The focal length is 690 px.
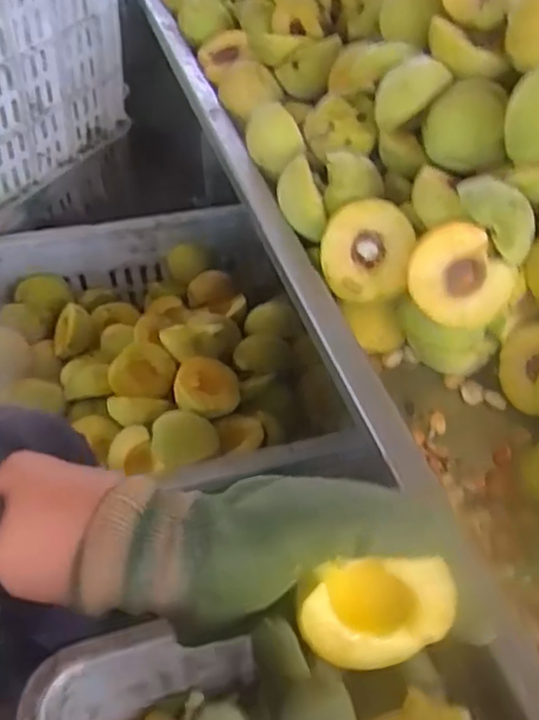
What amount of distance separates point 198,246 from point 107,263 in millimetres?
106

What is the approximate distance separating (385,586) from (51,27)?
687 mm

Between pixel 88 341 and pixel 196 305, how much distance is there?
125mm

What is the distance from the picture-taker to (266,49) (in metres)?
0.589

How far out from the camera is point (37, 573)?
10.77 inches

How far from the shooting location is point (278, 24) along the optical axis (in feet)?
2.028

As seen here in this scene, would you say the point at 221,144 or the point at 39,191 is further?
the point at 39,191

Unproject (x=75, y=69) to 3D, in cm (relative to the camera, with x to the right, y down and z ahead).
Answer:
(-21.8, -32.5, 78.3)

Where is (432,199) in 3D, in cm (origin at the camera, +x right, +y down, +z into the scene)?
(10.0, -9.9, 42.3)

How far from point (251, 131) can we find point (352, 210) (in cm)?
14.1

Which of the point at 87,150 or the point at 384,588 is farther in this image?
the point at 87,150

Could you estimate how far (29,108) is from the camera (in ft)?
2.437

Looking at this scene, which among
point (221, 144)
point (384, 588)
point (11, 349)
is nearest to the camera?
point (384, 588)

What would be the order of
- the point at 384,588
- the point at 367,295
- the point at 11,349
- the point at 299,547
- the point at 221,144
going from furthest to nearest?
1. the point at 11,349
2. the point at 221,144
3. the point at 367,295
4. the point at 384,588
5. the point at 299,547

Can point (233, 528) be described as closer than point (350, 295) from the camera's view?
Yes

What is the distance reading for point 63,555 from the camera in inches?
10.77

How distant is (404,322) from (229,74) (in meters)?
0.318

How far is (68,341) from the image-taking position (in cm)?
70.1

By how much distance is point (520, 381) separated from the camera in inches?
17.12

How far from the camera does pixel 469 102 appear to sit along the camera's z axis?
454 millimetres

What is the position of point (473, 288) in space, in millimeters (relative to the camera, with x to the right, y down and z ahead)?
(119, -42, 403)

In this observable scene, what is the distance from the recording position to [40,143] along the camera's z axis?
0.778 meters

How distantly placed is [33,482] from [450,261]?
0.849 ft
